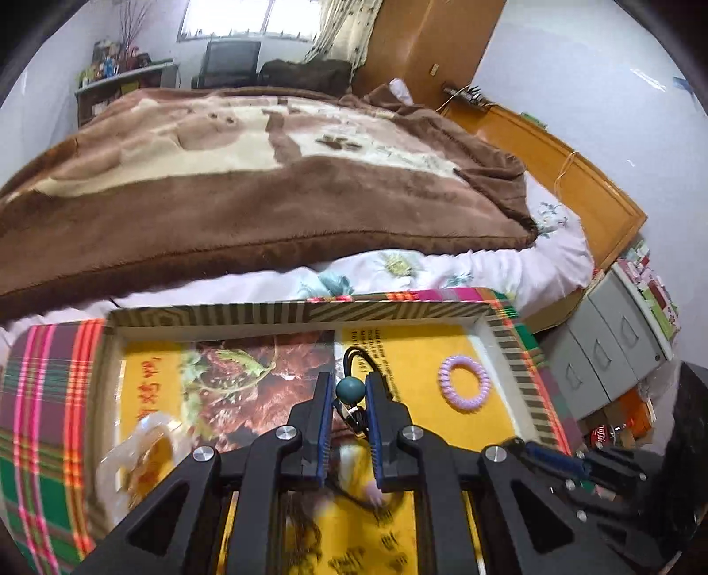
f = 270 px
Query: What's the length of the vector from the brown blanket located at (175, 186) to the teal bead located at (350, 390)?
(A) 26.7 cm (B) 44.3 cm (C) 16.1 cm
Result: B
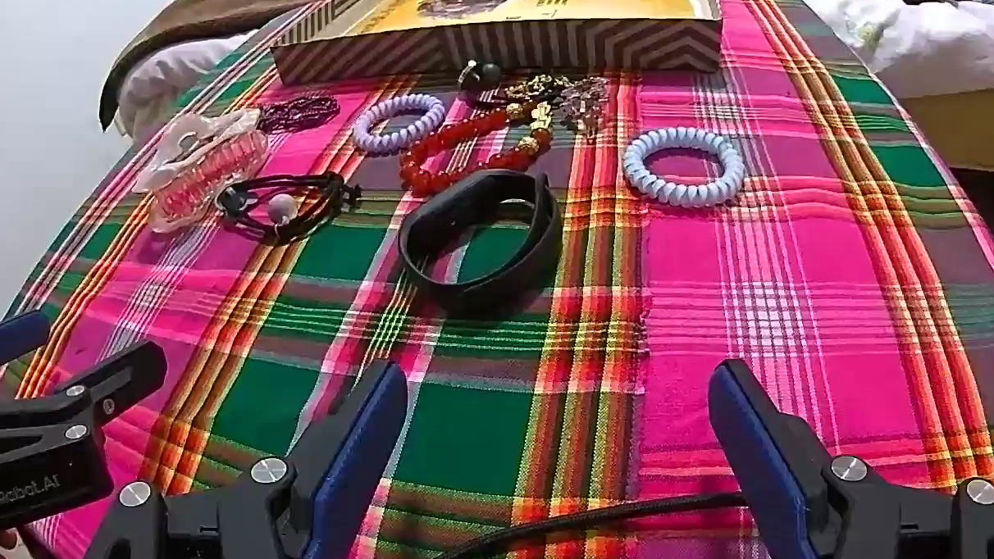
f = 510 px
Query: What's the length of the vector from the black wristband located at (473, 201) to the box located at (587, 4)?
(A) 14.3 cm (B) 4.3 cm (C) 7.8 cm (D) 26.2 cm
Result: D
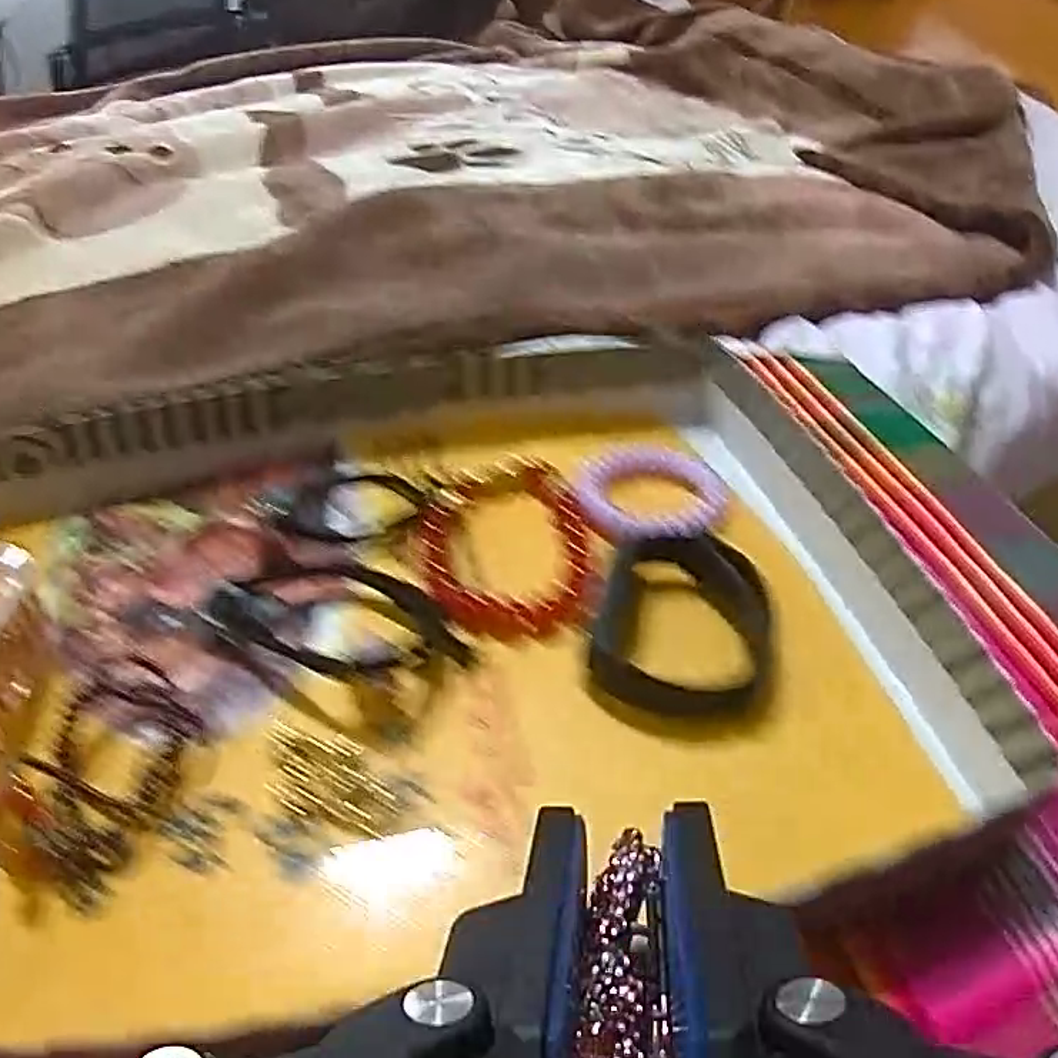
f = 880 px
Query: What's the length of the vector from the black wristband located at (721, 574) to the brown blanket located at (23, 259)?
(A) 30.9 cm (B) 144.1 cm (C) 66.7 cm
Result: C
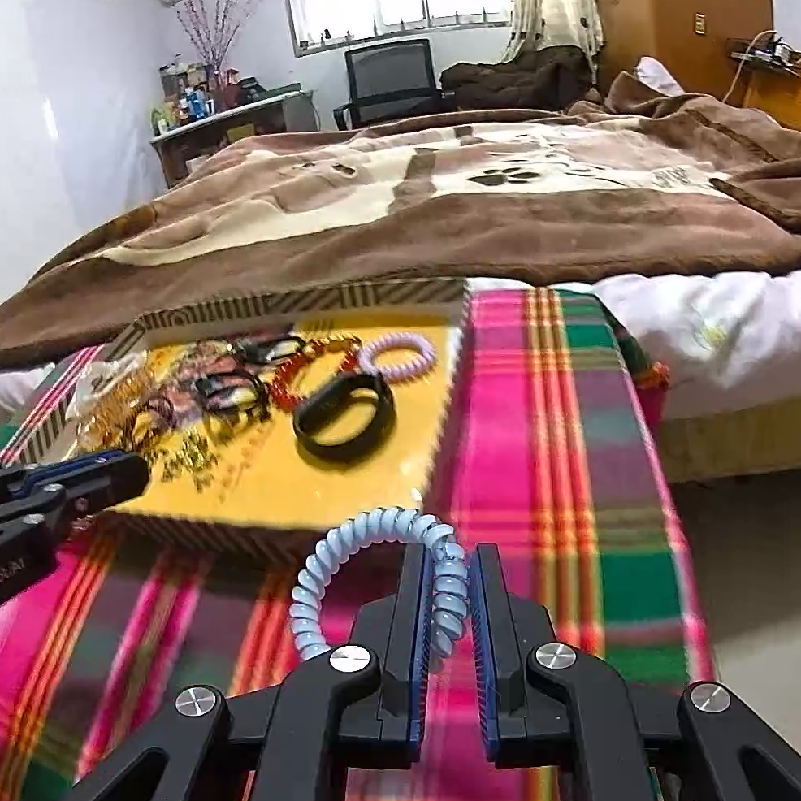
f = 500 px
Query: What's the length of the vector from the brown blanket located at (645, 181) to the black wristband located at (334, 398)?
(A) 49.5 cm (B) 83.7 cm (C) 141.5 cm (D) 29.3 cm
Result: B
